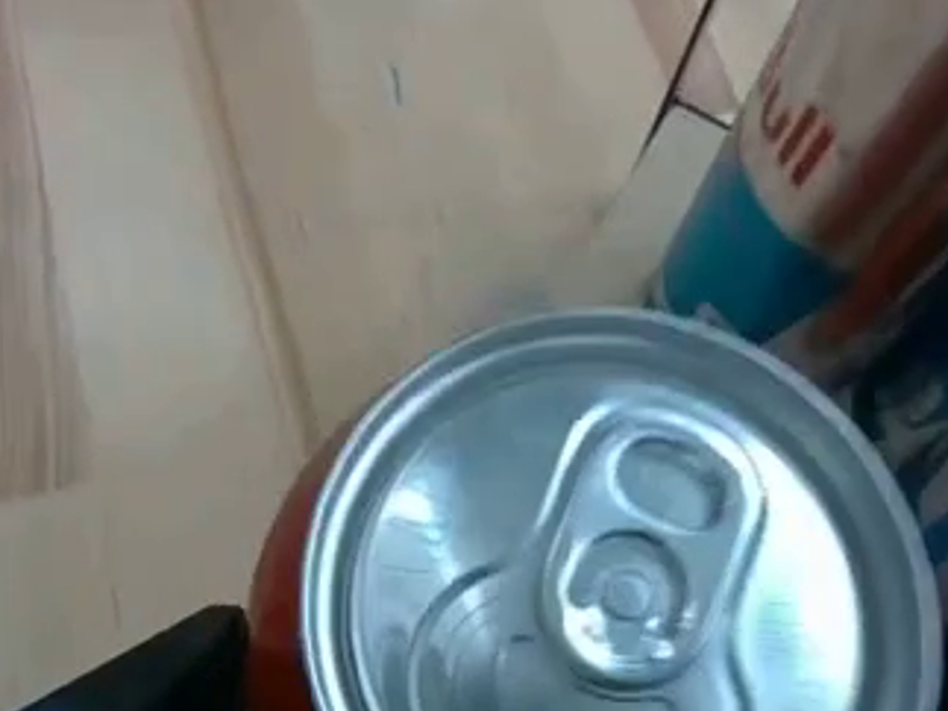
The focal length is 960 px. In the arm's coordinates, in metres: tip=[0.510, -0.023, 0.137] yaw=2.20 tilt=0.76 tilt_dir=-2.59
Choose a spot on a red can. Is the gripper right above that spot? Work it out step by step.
Red can: at (617, 665)
Spot straight below the gripper: (583, 656)
Gap right in the image ~ -0.002 m
Gap up in the image ~ -0.008 m
Image right, in the arm's axes = (cos(yaw), sin(yaw)) = (cos(2.20), sin(2.20)) = (-0.589, 0.808)
Image up, in the arm's axes = (-sin(yaw), cos(yaw)) = (-0.808, -0.589)
Move = gap right * image right + gap up * image up = -0.002 * (-0.589, 0.808) + (-0.008) * (-0.808, -0.589) = (0.008, 0.003) m
Target = tip + move = (0.510, -0.023) + (0.008, 0.003) = (0.518, -0.020) m
Distance to move = sqrt(0.008**2 + 0.003**2) = 0.009 m
Lined up (within 0.02 m)? 0.009 < 0.02, so yes
